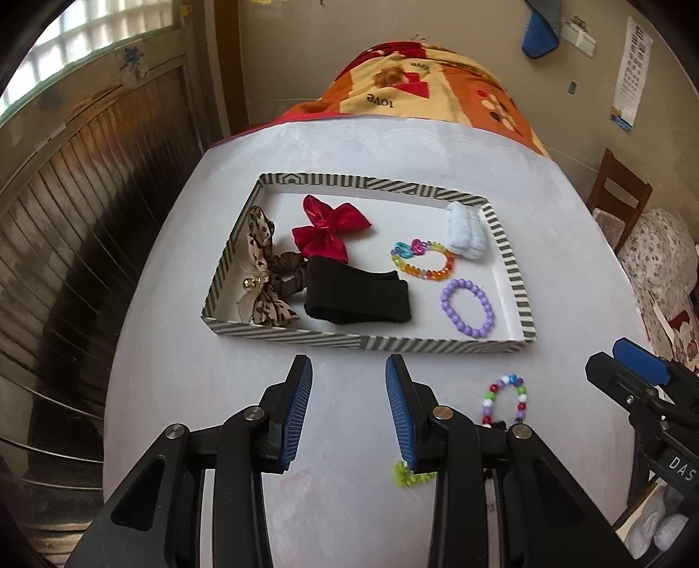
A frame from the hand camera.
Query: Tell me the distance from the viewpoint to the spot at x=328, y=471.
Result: 18.7 cm
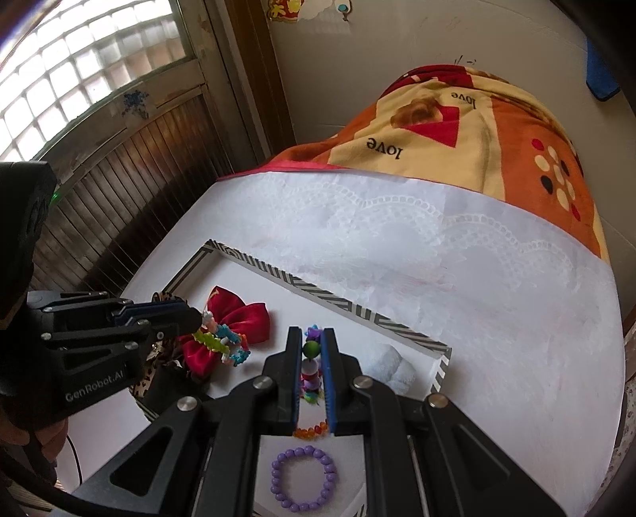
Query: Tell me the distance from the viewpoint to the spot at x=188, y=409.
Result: 5.6 cm
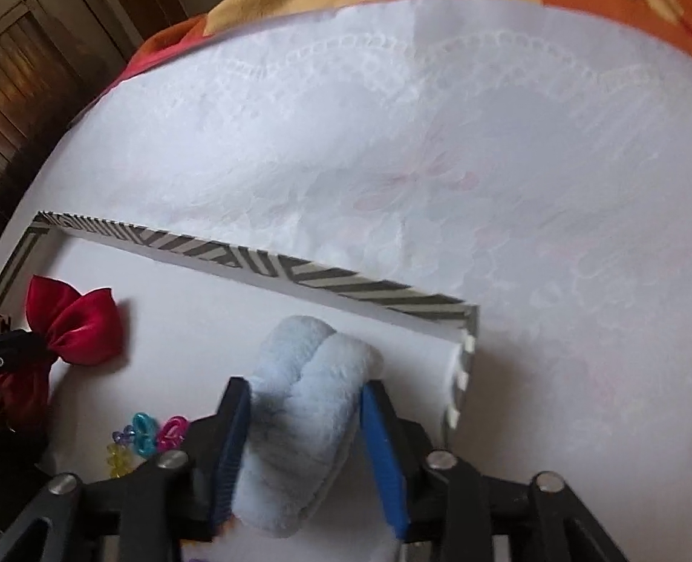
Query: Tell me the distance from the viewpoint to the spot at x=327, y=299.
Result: 16.4 cm
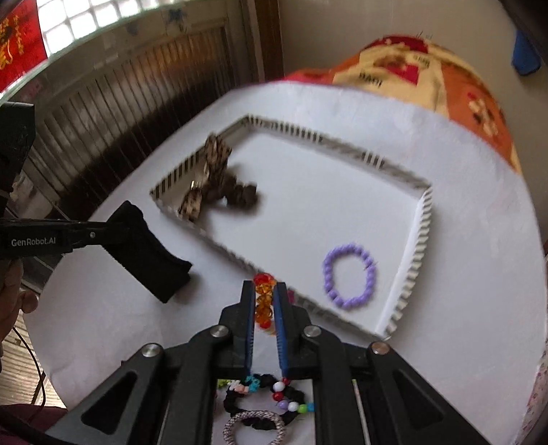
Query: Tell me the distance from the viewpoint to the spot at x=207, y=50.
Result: 45.4 cm
